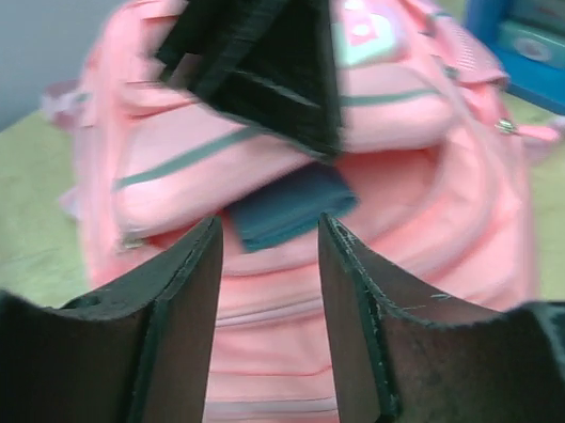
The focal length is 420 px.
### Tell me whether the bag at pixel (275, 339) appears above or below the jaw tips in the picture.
below

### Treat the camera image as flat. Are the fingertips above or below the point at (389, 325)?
above

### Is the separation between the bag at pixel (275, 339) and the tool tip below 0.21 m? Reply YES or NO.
YES

